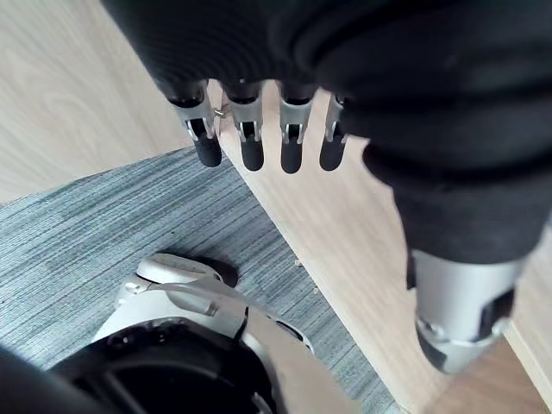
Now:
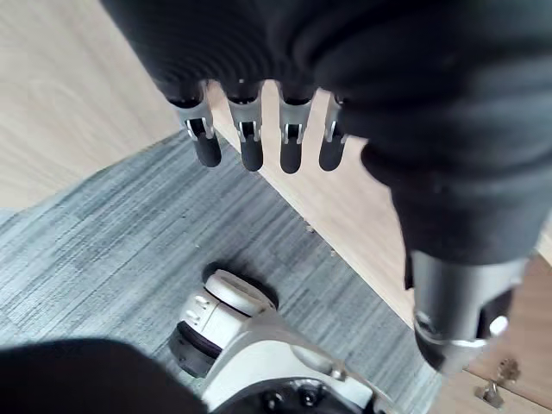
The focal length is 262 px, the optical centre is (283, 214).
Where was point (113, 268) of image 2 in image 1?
[88, 275]
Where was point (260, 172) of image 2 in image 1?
[257, 199]
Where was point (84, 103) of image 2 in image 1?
[95, 116]
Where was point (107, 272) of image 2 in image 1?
[81, 279]
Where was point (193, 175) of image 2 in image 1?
[191, 191]
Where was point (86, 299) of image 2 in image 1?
[54, 304]
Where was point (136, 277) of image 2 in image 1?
[112, 288]
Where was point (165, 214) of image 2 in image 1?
[154, 226]
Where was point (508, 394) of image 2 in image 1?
out of view
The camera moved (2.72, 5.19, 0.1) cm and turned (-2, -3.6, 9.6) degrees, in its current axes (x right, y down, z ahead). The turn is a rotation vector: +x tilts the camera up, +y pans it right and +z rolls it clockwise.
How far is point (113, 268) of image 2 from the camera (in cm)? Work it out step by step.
Same point in image 1: (88, 275)
Lens distortion: small
Corrected for the turn = (88, 275) rotated by (2, 3.6, -9.6) degrees = (125, 292)
Shift in y = 292 - 268 = 24 px
Pixels from centre = 292 - 214 = 78 px
Depth = (focal length * move down - pixels from centre * move ahead) / shift = (262 * 5.19 - 78 * 0.1) / 24 = (1359.78 - 7.8) / 24 = 1351.98 / 24 = 56.3 cm
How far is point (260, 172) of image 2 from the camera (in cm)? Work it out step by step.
Same point in image 1: (257, 199)
Lens distortion: small
Corrected for the turn = (257, 199) rotated by (2, 3.6, -9.6) degrees = (271, 193)
Shift in y = 193 - 172 = 21 px
Pixels from centre = 193 - 214 = -21 px
Depth = (focal length * move down - pixels from centre * move ahead) / shift = (262 * 5.19 - (-21) * 0.1) / 21 = (1359.78 - (-2.1)) / 21 = 1361.88 / 21 = 64.9 cm
